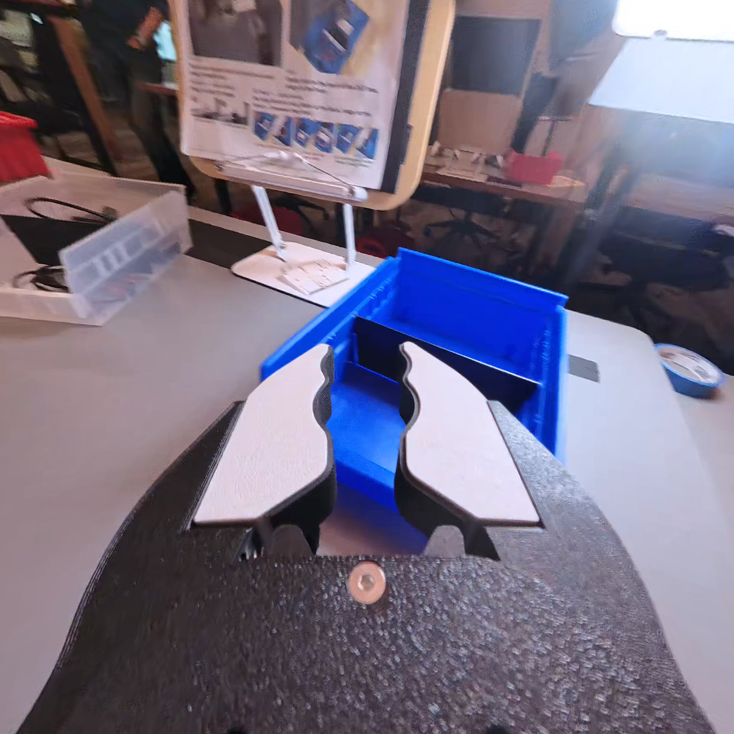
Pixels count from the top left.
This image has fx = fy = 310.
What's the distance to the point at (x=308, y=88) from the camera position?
373 millimetres
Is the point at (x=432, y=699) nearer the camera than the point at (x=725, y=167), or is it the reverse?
the point at (x=432, y=699)
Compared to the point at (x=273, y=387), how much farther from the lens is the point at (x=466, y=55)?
1080 millimetres
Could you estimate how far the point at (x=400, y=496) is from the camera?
76 millimetres
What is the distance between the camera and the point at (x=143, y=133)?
2444 millimetres
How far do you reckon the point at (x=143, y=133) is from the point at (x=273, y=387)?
3462 millimetres
